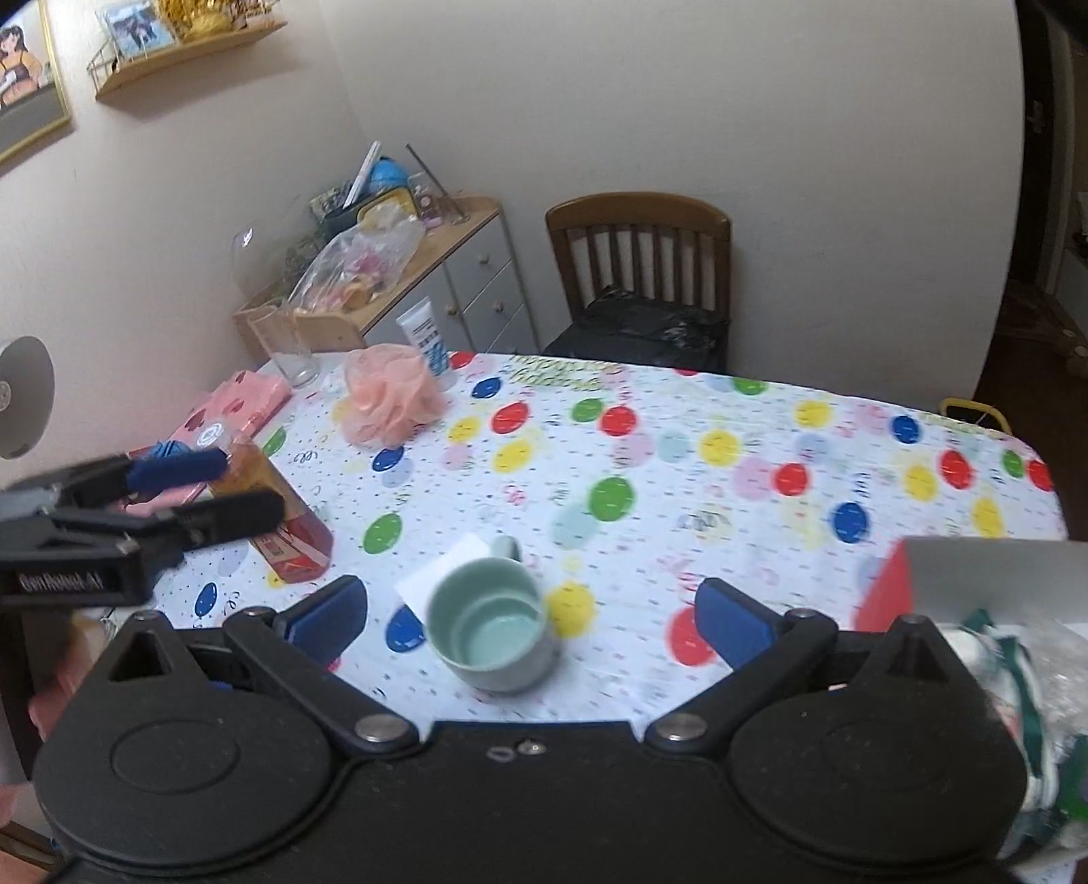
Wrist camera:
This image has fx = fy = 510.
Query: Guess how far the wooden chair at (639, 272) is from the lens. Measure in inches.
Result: Somewhere near 46.3 in.
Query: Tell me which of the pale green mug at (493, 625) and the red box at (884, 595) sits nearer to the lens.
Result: That's the red box.
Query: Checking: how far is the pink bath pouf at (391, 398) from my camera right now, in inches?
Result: Its depth is about 22.2 in.
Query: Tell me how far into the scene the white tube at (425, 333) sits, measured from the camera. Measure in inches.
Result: Approximately 24.2 in.
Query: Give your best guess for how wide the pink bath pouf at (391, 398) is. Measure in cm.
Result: It measures about 12.1 cm.
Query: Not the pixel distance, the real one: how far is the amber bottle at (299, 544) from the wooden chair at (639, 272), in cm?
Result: About 103.1 cm, straight-line.
